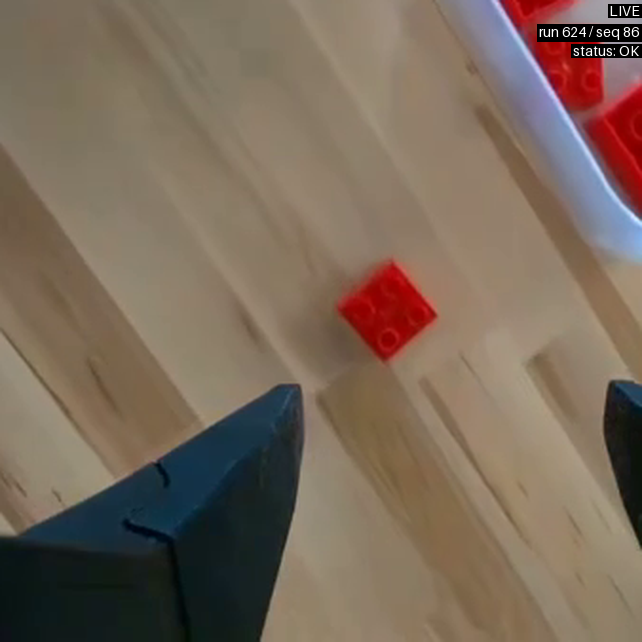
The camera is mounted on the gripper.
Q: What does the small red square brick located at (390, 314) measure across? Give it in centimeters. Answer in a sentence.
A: I'd estimate 3.3 cm.
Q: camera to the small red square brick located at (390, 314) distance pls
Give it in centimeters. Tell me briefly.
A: Roughly 26.6 cm from the viewpoint.
